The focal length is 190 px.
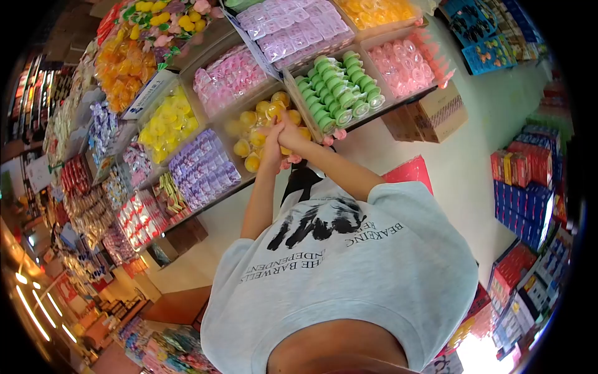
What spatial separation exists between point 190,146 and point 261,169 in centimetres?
40.8

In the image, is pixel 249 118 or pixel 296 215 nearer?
pixel 296 215

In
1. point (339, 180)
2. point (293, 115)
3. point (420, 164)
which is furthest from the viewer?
point (420, 164)

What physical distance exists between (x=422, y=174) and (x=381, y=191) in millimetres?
1380

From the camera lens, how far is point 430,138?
807 mm

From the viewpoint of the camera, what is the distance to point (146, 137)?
2.036 ft

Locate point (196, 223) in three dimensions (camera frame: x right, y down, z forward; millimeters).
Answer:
(-833, 342, 1581)

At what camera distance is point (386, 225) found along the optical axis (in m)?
0.249

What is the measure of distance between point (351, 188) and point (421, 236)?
0.799 feet

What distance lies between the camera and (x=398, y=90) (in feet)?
1.929

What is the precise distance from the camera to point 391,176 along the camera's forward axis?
1.369 metres

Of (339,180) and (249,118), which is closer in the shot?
(339,180)

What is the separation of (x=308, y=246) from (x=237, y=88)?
1.782 feet

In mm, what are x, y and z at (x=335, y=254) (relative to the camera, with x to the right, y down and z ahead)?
(60, 86, 223)

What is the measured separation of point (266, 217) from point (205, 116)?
1.424 feet

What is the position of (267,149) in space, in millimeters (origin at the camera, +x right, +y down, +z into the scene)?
(-48, -87, 457)

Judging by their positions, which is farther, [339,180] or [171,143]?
[171,143]

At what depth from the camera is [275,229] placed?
0.394m

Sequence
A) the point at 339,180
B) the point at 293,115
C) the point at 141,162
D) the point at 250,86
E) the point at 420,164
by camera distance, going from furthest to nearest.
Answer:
the point at 420,164 > the point at 141,162 > the point at 293,115 > the point at 250,86 > the point at 339,180

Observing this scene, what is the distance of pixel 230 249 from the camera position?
0.412 metres

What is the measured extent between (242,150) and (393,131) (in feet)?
3.519

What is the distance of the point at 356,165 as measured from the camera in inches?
16.94

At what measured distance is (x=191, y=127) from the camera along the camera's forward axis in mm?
604
